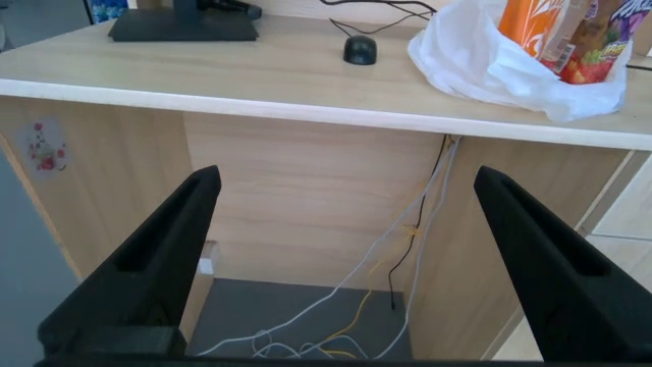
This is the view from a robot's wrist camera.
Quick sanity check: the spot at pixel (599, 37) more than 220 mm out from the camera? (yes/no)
yes
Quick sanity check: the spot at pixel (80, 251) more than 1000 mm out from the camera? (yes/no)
no
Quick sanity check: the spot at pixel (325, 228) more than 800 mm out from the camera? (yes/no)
yes
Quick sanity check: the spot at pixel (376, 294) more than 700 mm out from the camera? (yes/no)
yes
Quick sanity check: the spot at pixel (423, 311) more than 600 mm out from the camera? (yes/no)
yes
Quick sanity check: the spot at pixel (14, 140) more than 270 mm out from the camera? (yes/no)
yes
